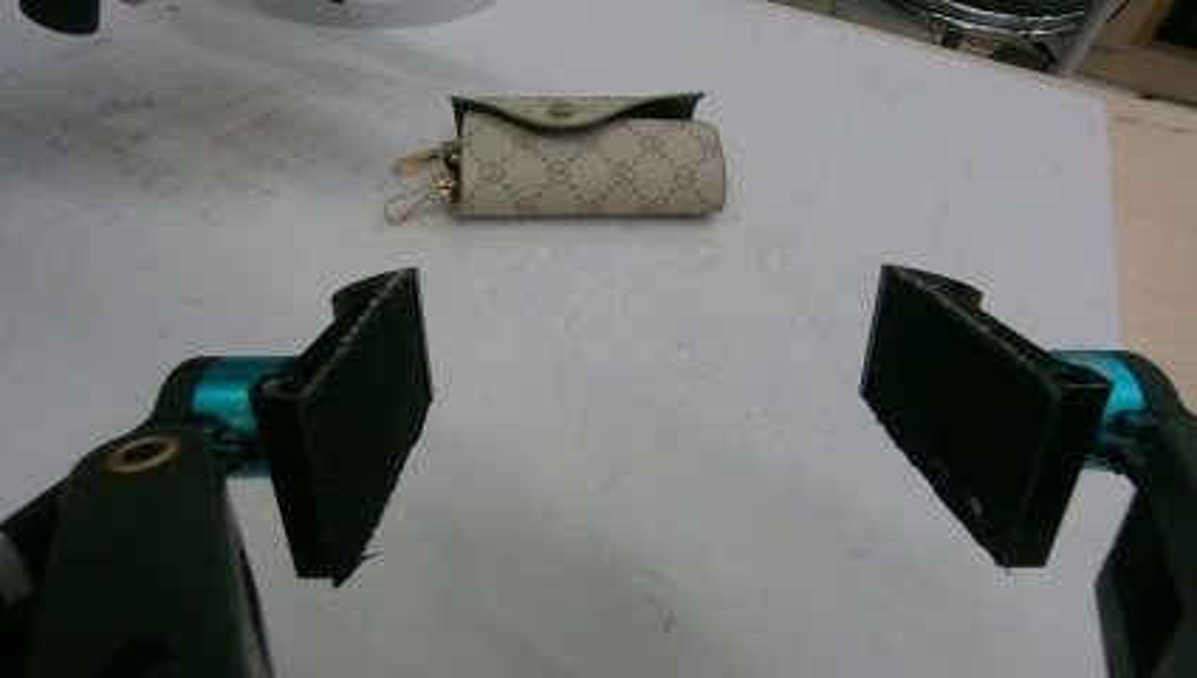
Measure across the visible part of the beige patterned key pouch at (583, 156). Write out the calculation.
Real size: about 12.9 cm
Endpoints: (401, 160), (720, 154)
Size in the image = sqrt((720 - 401)^2 + (160 - 154)^2) = 319 px
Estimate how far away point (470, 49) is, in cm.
33.5
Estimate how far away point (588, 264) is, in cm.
22.2
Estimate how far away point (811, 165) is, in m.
0.279
